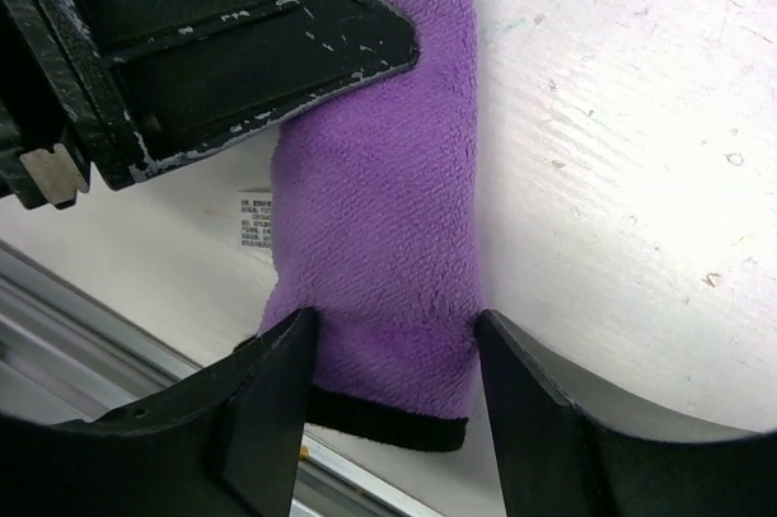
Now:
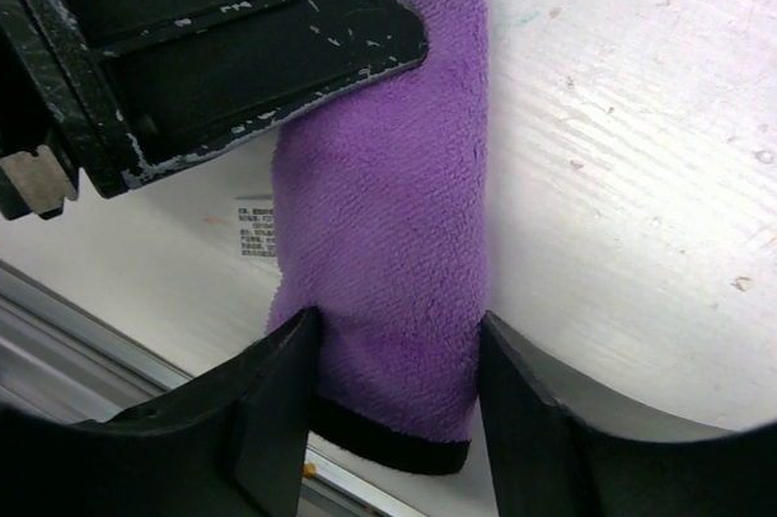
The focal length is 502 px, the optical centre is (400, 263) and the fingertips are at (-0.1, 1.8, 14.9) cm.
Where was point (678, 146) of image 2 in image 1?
[654, 148]
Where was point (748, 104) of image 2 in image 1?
[720, 109]
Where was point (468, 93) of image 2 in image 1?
[459, 96]
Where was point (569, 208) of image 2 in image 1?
[550, 206]
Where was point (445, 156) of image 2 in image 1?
[440, 155]
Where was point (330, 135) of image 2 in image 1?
[329, 131]
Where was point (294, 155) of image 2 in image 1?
[294, 150]
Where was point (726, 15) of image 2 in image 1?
[701, 25]
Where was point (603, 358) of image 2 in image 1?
[582, 348]
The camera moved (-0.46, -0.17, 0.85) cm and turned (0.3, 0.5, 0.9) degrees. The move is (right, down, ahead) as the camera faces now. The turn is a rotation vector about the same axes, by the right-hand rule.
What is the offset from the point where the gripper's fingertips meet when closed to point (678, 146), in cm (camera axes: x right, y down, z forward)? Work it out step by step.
Same point in image 1: (654, 148)
Lens distortion: small
Corrected for the turn = (654, 148) rotated by (-0.3, -0.5, -0.9) degrees = (646, 147)
Shift in x = 646 − 678 = -32 px
Pixels from centre = 646 − 400 = 246 px
Depth = (focal length × move right − pixels from centre × move ahead) ÷ shift = (502 × (-0.46) − 246 × 0.85) ÷ (-32) = (-230.92 − 209.1) ÷ (-32) = -440.02 ÷ (-32) = 13.8 cm
Right of the camera = (x − centre x) × depth ÷ focal length = (678 − 400) × 13.8 ÷ 502 = 7.6 cm
Down from the camera = (y − centre y) × depth ÷ focal length = (146 − 263) × 13.8 ÷ 502 = -3.2 cm
Offset = (right, down, depth) − fingertips = (7.6, -3.2, 13.8) − (-0.1, 1.8, 14.9) = (7.7, -5.0, -1.1) cm
Between the fingers? no
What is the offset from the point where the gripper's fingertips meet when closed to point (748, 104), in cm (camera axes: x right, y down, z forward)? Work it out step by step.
Same point in image 1: (720, 109)
Lens distortion: small
Corrected for the turn = (720, 109) rotated by (-0.3, -0.5, -0.9) degrees = (711, 108)
Shift in x = 711 − 748 = -37 px
Pixels from centre = 711 − 400 = 311 px
Depth = (focal length × move right − pixels from centre × move ahead) ÷ shift = (502 × (-0.46) − 311 × 0.85) ÷ (-37) = (-230.92 − 264.35) ÷ (-37) = -495.27 ÷ (-37) = 13.4 cm
Right of the camera = (x − centre x) × depth ÷ focal length = (748 − 400) × 13.4 ÷ 502 = 9.3 cm
Down from the camera = (y − centre y) × depth ÷ focal length = (104 − 263) × 13.4 ÷ 502 = -4.2 cm
Offset = (right, down, depth) − fingertips = (9.3, -4.2, 13.4) − (-0.1, 1.8, 14.9) = (9.4, -6.0, -1.5) cm
Between the fingers? no
